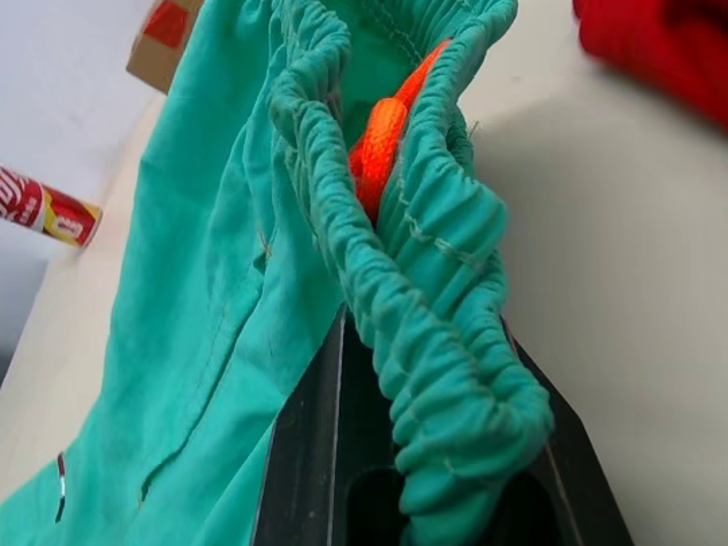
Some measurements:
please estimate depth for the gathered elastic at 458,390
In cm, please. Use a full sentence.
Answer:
The gathered elastic at 458,390 lies at roughly 5 centimetres from the camera.
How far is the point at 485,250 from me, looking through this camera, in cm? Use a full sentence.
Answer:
The point at 485,250 appears at a camera distance of 6 centimetres.
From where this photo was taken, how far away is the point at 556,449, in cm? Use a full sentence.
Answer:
Seen from the camera, the point at 556,449 lies at a depth of 6 centimetres.
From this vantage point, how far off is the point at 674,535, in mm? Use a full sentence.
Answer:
The point at 674,535 has a depth from the camera of 84 millimetres.
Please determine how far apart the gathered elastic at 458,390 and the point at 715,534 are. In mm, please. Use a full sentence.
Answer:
Measured in 3D, the distance from the gathered elastic at 458,390 to the point at 715,534 is 59 millimetres.
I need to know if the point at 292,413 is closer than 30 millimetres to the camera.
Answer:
no
